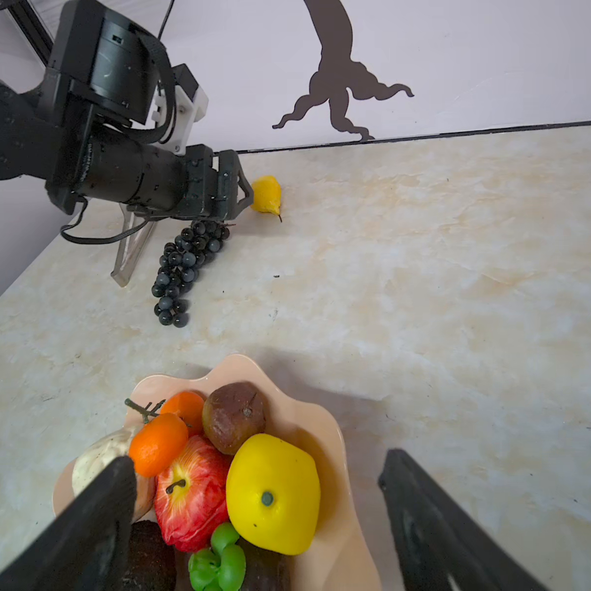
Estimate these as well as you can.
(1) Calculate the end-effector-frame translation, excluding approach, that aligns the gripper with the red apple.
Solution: 4.6cm to the left; 14.3cm down
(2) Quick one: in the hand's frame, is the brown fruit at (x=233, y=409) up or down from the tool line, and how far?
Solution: 11.2cm down
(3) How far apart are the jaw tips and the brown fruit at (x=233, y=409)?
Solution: 17.0cm
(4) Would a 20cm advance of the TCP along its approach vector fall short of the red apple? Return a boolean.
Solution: false
